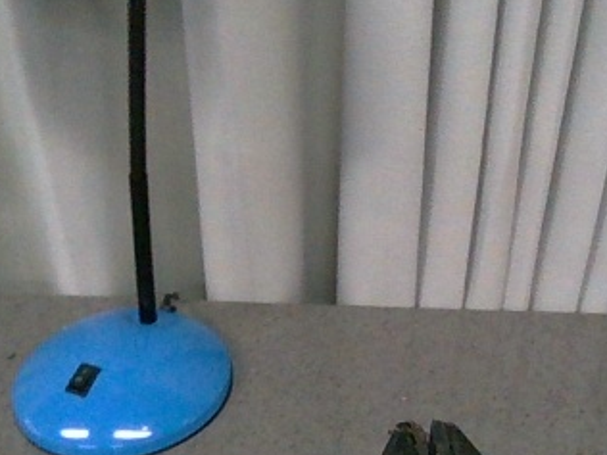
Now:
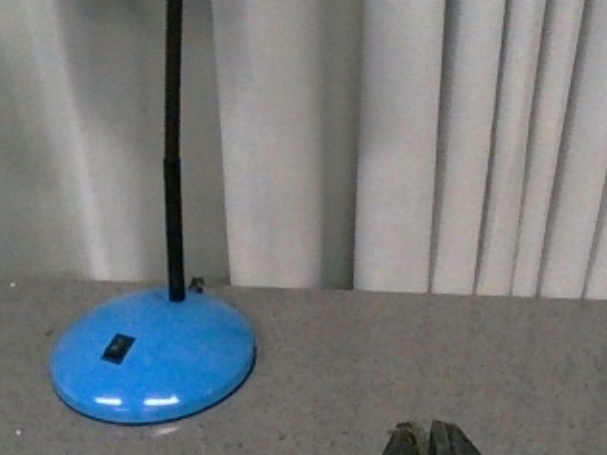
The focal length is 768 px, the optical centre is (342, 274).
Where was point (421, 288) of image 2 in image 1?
[408, 303]
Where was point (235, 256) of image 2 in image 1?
[211, 269]
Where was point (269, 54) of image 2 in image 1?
[244, 59]
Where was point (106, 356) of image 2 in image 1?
[70, 388]
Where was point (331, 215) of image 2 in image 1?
[312, 226]
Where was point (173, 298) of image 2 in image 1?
[144, 320]
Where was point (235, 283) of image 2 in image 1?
[211, 297]
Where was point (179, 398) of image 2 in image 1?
[150, 431]
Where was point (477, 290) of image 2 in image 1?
[467, 305]
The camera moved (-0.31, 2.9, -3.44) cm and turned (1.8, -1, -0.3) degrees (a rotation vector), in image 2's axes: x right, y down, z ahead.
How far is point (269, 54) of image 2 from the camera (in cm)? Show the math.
In image 1: (244, 59)
Lens distortion: small
Corrected for the turn = (244, 59) rotated by (-1.8, 1, 0.3) degrees = (259, 85)
Parallax in y = 85 - 54 = 31 px
Pixels from centre = 85 - 274 = -189 px
Depth = (focal length * move down - pixels from centre * move ahead) / parallax = (768 * 2.9 - (-189) * (-3.44)) / 31 = (2227.2 - 650.16) / 31 = 1577.04 / 31 = 50.9 cm
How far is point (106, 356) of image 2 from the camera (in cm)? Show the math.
In image 1: (70, 388)
Lens distortion: small
Corrected for the turn = (70, 388) rotated by (-1.8, 1, 0.3) degrees = (83, 411)
Parallax in y = 411 - 356 = 55 px
Pixels from centre = 411 - 274 = 137 px
Depth = (focal length * move down - pixels from centre * move ahead) / parallax = (768 * 2.9 - 137 * (-3.44)) / 55 = (2227.2 - (-471.28)) / 55 = 2698.48 / 55 = 49.1 cm
